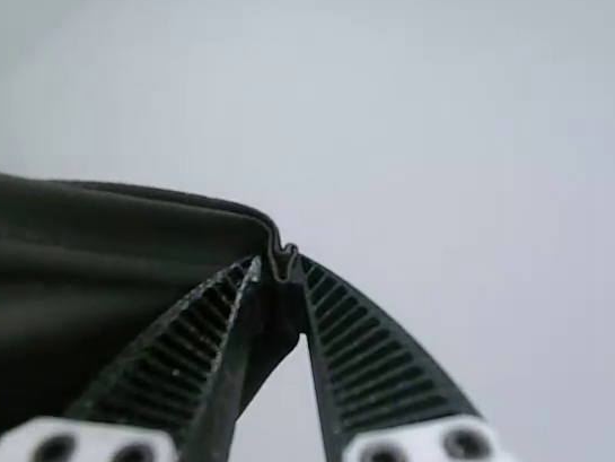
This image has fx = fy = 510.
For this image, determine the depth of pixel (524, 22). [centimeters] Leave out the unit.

51

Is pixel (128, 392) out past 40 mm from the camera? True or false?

true

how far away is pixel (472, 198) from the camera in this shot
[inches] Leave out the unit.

18

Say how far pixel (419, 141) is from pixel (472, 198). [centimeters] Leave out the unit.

7

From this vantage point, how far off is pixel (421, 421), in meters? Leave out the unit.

0.09

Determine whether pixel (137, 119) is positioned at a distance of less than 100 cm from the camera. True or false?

true

